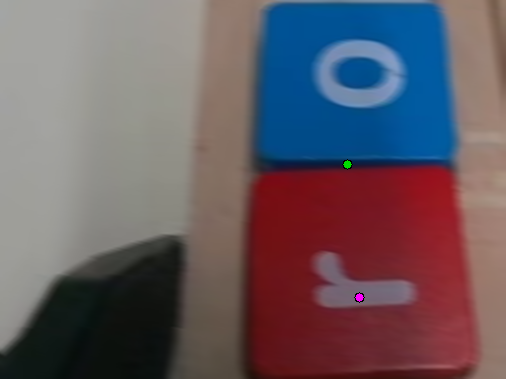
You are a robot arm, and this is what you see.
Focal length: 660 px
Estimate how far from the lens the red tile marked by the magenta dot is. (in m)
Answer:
0.09m
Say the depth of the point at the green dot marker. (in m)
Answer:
0.10m
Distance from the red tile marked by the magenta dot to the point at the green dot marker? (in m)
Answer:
0.02m
